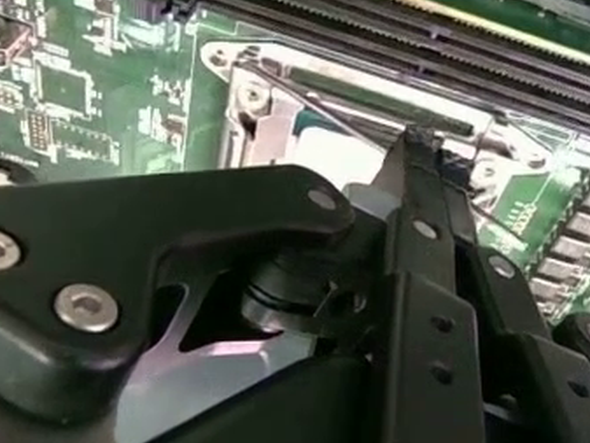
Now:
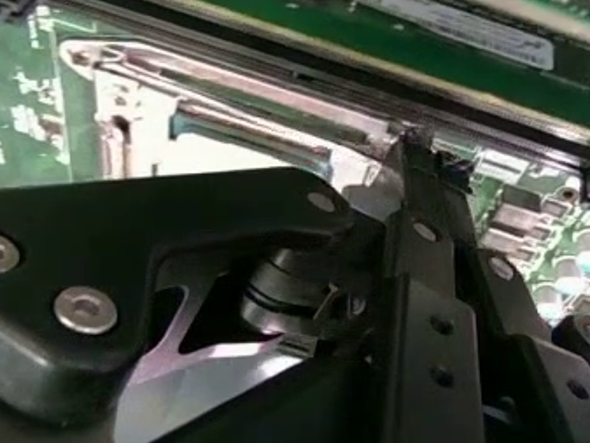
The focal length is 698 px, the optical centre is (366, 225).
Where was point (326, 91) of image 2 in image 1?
[445, 85]
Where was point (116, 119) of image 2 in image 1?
[241, 117]
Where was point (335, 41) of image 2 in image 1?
[497, 21]
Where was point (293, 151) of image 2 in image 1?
hidden
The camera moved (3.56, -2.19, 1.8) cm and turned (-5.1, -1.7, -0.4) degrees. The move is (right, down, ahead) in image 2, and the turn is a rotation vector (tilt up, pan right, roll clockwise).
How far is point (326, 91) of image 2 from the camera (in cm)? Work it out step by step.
Same point in image 1: (445, 85)
Lens distortion: small
Without the rotation = (445, 85) rotated by (5.1, 1.7, 0.4) degrees = (469, 19)
Parallax in x = 469 − 326 = 143 px
Pixels from centre = 469 − 366 = 103 px
Depth = (focal length × move right − pixels from centre × move ahead) ÷ parallax = (698 × 3.56 − 103 × 1.8) ÷ 143 = (2484.88 − 185.4) ÷ 143 = 2299.48 ÷ 143 = 16.1 cm
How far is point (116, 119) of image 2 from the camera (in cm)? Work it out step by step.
Same point in image 1: (241, 117)
Lens distortion: small
Without the rotation = (241, 117) rotated by (5.1, 1.7, 0.4) degrees = (261, 52)
Parallax in x = 261 − 116 = 145 px
Pixels from centre = 261 − 366 = -105 px
Depth = (focal length × move right − pixels from centre × move ahead) ÷ parallax = (698 × 3.56 − (-105) × 1.8) ÷ 145 = (2484.88 − (-189)) ÷ 145 = 2673.88 ÷ 145 = 18.4 cm
